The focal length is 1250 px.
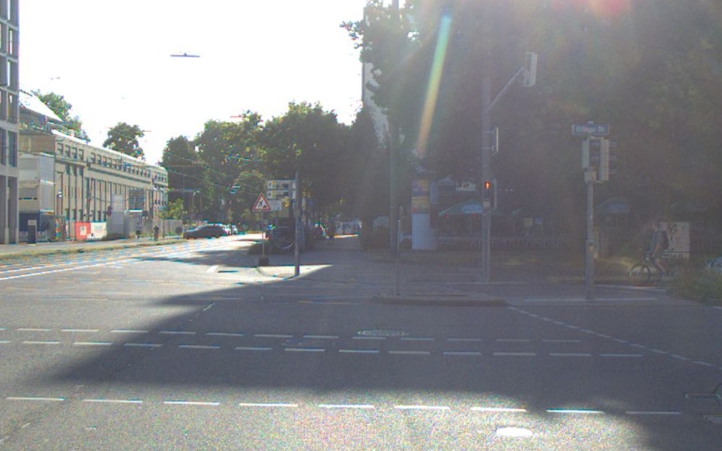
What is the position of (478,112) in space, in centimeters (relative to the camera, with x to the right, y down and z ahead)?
(430, -393, 4555)

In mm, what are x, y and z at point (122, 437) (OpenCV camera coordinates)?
(-1791, 1516, 9435)

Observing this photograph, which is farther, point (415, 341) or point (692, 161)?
point (692, 161)

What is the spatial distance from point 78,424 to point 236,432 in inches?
50.6

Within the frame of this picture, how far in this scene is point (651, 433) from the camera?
10.1 meters

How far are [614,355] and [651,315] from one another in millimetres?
6014

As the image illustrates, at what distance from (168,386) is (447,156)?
33.8m

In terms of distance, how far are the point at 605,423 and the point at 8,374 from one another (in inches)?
246

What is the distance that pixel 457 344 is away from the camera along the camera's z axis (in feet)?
56.5

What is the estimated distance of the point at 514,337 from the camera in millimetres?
18415

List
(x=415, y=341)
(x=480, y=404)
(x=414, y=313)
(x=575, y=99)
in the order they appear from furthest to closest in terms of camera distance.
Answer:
(x=575, y=99)
(x=414, y=313)
(x=415, y=341)
(x=480, y=404)

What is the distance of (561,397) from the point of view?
39.7ft

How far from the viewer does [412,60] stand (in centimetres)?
4892

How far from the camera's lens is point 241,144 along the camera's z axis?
7876 cm

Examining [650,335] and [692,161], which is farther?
[692,161]

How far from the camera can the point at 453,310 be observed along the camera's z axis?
75.5 feet

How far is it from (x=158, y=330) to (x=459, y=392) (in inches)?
290

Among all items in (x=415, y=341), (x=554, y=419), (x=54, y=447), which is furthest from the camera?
(x=415, y=341)

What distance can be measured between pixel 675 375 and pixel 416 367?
293 centimetres

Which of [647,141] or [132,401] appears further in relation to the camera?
[647,141]

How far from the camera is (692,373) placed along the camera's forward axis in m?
14.2

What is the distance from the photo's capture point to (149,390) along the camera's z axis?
40.2 ft

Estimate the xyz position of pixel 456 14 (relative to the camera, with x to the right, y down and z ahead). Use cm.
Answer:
(356, -749, 4661)
